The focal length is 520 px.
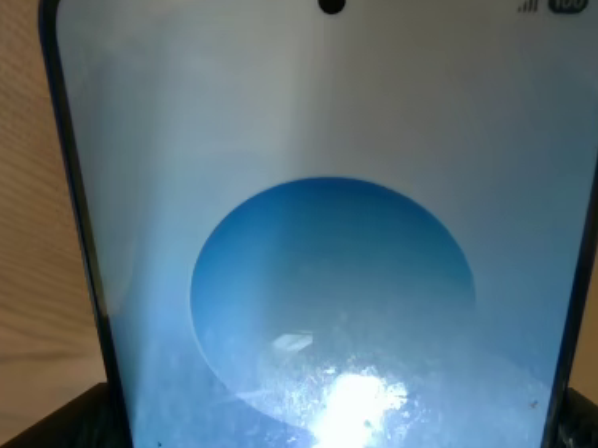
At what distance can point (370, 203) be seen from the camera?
2.88 inches

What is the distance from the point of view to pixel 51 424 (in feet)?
0.25

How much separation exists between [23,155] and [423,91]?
19.3 cm

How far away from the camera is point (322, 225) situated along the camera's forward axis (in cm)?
7.5

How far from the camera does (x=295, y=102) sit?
0.07 metres

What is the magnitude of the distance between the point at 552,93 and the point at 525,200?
0.048 feet

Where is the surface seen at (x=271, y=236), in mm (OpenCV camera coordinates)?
(-4, 2, 77)

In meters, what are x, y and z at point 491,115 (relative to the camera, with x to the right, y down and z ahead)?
(0.026, -0.014, 0.067)

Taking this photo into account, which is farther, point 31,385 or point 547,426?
point 31,385

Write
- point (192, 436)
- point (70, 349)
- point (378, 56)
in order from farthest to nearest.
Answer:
point (70, 349) → point (192, 436) → point (378, 56)

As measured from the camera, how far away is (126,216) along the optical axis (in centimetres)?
7.8

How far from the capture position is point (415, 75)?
0.219 ft

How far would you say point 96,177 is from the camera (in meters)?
0.08

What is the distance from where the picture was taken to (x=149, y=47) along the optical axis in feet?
0.23

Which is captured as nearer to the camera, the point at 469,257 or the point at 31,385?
the point at 469,257

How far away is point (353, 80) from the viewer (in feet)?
0.22

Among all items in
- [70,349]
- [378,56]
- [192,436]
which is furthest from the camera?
[70,349]

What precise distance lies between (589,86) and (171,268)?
0.208ft

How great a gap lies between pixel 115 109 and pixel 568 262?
6.7cm

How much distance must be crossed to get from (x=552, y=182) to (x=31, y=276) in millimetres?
262

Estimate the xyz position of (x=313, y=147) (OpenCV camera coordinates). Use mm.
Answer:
(2, -10, 71)
